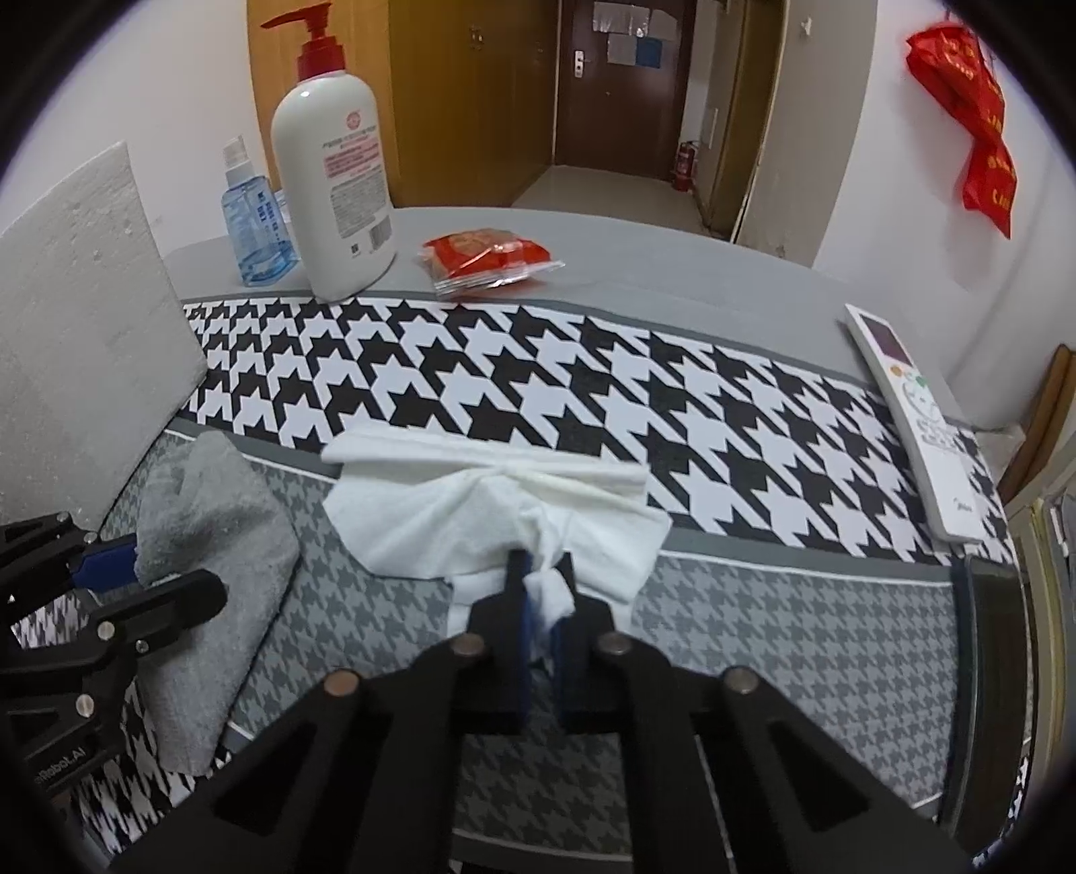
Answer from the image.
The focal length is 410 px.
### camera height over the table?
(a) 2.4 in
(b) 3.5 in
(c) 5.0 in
c

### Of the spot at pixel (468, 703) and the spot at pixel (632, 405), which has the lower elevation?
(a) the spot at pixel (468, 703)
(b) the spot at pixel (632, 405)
b

